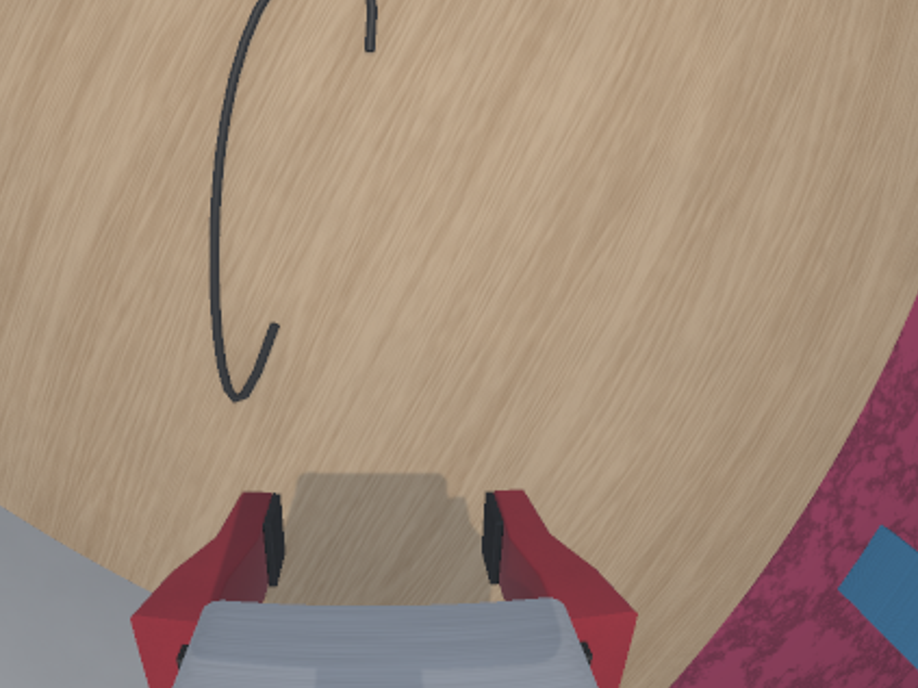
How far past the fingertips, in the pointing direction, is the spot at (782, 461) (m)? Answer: 0.178 metres ahead.
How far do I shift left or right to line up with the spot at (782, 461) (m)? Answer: 0.280 metres right to line up with the spot at (782, 461).
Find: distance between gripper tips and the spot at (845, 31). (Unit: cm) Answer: Looks like 41.8 centimetres.
